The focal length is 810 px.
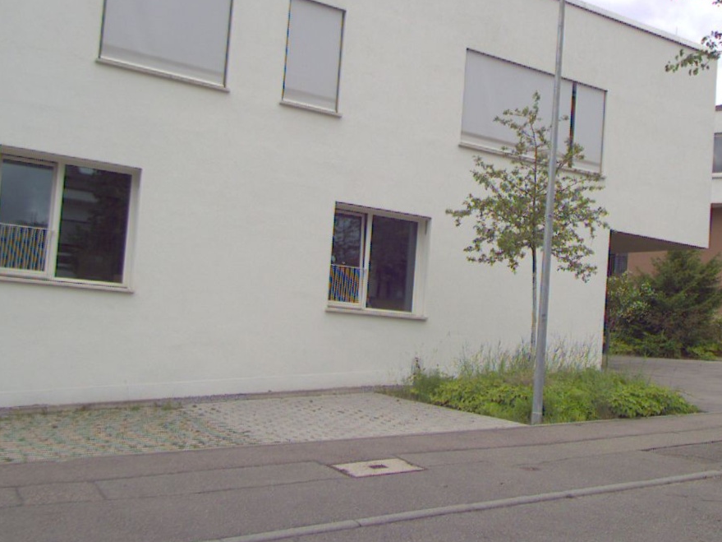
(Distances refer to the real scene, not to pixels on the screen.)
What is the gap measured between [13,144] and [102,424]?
4994 mm

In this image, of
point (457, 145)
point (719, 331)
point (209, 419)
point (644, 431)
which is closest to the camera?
point (644, 431)

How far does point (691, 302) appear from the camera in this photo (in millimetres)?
26722

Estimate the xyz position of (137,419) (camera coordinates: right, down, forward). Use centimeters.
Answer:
(-278, 178, 1019)

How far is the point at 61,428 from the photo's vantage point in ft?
30.9

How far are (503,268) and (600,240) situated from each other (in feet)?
9.01

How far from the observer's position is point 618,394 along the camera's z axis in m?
11.4

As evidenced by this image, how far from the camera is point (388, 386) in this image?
13742 millimetres

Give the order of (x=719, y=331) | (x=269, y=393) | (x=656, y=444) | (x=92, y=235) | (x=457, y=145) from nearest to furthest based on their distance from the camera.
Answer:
(x=656, y=444), (x=269, y=393), (x=457, y=145), (x=719, y=331), (x=92, y=235)

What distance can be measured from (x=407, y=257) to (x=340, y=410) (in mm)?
5552

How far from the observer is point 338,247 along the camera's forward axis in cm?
1818

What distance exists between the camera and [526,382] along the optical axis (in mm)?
11456

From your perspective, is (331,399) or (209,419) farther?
(331,399)

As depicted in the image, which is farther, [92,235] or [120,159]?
[92,235]

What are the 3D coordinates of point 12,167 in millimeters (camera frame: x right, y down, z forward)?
(-5158, -1471, 12247)

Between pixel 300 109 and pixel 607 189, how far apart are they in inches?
298

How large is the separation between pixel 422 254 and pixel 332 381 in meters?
2.98

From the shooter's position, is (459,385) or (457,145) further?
(457,145)

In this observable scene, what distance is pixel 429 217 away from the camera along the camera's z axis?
1561cm

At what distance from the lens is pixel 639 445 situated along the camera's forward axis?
28.4 ft

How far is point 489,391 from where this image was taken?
462 inches

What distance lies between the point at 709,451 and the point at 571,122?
10.5 meters

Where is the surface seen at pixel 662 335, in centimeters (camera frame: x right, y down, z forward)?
(987, 204, 2604)
